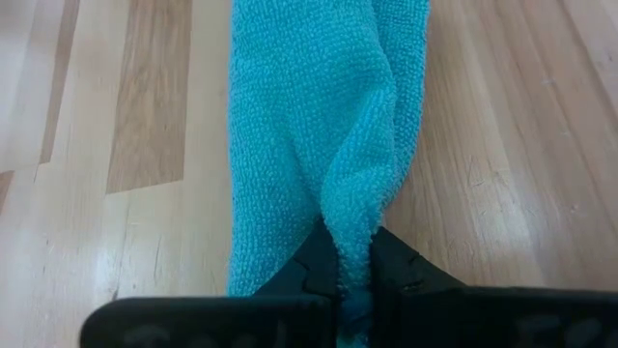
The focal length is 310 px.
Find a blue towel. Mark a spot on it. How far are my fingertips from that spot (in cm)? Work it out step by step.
Where the fingertips would meet: at (340, 228), depth ≈ 10.9 cm
Blue towel: at (314, 127), depth ≈ 10.5 cm
Ahead = object depth − fingertip depth = 10.5 − 10.9 = -0.4 cm
Right of the fingertips ≈ -0.9 cm
Down from the fingertips ≈ -3.5 cm
Distance = √(ahead² + right² + down²) = √((-0.4)² + (-0.9)² + (-3.5)²) = 3.6 cm
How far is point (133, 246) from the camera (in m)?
0.135
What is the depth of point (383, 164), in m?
0.098
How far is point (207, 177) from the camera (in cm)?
13.7
